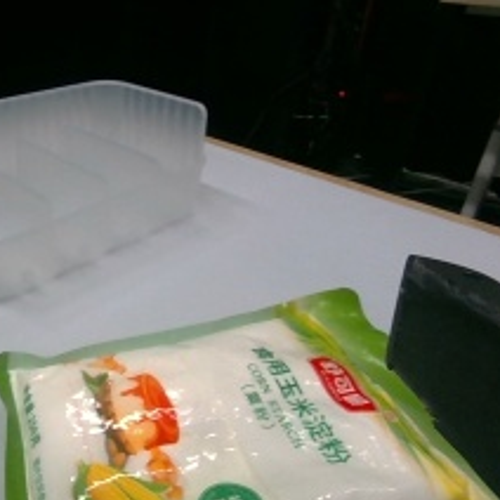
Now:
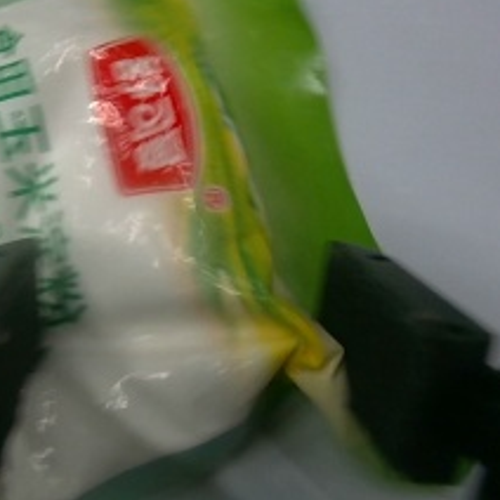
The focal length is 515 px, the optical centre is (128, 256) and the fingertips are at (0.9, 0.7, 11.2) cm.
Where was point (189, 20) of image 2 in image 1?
[337, 344]
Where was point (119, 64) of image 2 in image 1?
[321, 363]
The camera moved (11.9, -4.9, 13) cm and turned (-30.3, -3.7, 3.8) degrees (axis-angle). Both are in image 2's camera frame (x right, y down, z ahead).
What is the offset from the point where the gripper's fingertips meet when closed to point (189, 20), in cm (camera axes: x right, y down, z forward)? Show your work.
Same point in image 1: (337, 344)
Lens distortion: small
Without the rotation = (337, 344) rotated by (30.3, 3.7, -3.8) degrees = (388, 44)
Disparity in x = 388 - 189 = 199 px
Pixels from centre = 388 - 128 = 260 px
Depth = (focal length * move right - pixels from centre * move ahead) / disparity = (515 * 11.9 - 260 * 13) / 199 = (6128.5 - 3380) / 199 = 2748.5 / 199 = 13.8 cm
Right of the camera = (x - centre x) * depth / focal length = (189 - 128) * 13.8 / 515 = 1.6 cm
Down from the camera = (y - centre y) * depth / focal length = (20 - 256) * 13.8 / 515 = -6.3 cm
Offset = (right, down, depth) - fingertips = (1.6, -6.3, 13.8) - (0.9, 0.7, 11.2) = (0.7, -7.0, 2.6) cm
Between the fingers? no
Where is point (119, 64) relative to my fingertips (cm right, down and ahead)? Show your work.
Same point in image 1: (321, 363)
Lens distortion: small
Without the rotation = (321, 363) rotated by (30.3, 3.7, -3.8) degrees = (367, 67)
Disparity in x = 367 - 119 = 248 px
Pixels from centre = 367 - 128 = 239 px
Depth = (focal length * move right - pixels from centre * move ahead) / disparity = (515 * 11.9 - 239 * 13) / 248 = (6128.5 - 3107) / 248 = 3021.5 / 248 = 12.2 cm
Right of the camera = (x - centre x) * depth / focal length = (119 - 128) * 12.2 / 515 = -0.2 cm
Down from the camera = (y - centre y) * depth / focal length = (64 - 256) * 12.2 / 515 = -4.5 cm
Offset = (right, down, depth) - fingertips = (-0.2, -4.5, 12.2) - (0.9, 0.7, 11.2) = (-1.1, -5.2, 1.0) cm
Between the fingers? no
